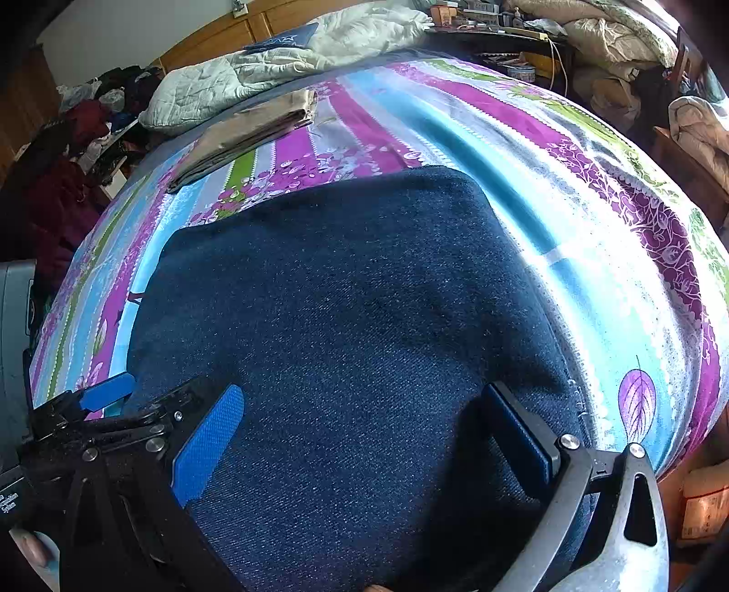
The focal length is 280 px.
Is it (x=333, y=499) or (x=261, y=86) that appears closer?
(x=333, y=499)

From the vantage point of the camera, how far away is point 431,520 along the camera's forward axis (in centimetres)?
7.5

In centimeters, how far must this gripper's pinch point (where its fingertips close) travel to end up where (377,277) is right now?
5.0

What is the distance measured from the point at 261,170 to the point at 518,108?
0.367 m

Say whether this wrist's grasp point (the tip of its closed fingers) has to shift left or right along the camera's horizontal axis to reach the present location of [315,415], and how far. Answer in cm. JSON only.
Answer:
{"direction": "left", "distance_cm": 2.1}

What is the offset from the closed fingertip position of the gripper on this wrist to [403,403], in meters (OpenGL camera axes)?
(0.014, -0.001, 0.026)

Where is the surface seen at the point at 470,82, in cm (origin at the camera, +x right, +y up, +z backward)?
(19.9, 41.8, -37.6)

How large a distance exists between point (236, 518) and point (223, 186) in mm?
381

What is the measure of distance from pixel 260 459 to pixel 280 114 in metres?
0.473

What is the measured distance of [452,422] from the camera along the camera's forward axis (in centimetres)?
9.4

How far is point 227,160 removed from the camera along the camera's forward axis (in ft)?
1.258

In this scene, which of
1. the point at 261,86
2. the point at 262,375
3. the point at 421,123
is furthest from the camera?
the point at 261,86

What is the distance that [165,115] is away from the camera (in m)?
0.796

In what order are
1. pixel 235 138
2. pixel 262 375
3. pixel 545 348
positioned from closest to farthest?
pixel 545 348 → pixel 262 375 → pixel 235 138

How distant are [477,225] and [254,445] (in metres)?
0.151

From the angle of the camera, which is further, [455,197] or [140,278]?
[140,278]

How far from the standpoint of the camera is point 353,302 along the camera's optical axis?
0.132 metres

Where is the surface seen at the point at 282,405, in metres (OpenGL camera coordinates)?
(-0.035, -0.044, -0.114)

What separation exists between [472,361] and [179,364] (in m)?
0.161

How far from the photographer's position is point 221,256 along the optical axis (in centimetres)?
17.7

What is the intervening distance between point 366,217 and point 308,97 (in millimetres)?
454

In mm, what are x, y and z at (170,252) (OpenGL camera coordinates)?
(-176, 49, -210)

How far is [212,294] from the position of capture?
0.163 m

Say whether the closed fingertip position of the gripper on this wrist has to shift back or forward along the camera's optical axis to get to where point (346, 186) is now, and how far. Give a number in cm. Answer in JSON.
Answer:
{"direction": "forward", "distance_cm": 4.0}

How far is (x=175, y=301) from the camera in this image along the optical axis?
0.561ft

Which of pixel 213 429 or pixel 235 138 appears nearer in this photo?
pixel 213 429

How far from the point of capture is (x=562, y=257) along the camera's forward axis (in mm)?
152
